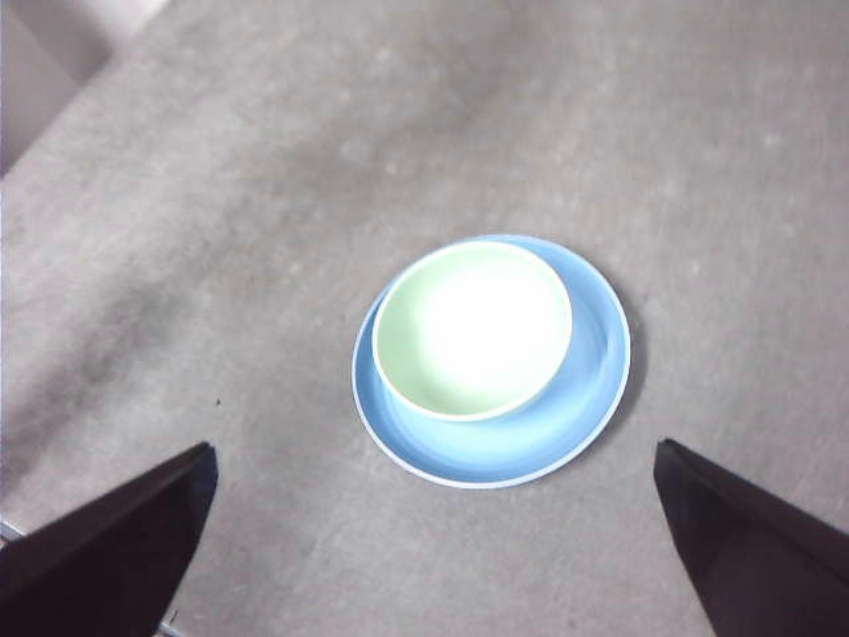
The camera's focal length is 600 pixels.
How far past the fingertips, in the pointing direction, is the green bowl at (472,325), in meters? ~0.315 m.
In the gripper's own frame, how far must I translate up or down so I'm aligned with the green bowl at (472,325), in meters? 0.098 m down.
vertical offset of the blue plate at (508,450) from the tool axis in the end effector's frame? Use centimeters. 15.9 cm down.
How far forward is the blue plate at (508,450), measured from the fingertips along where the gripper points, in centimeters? ~24.0 cm.
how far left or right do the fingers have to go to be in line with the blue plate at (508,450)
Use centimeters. 4.9 cm right.
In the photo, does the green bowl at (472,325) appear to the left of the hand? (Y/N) N.
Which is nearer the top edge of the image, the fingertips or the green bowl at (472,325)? The green bowl at (472,325).
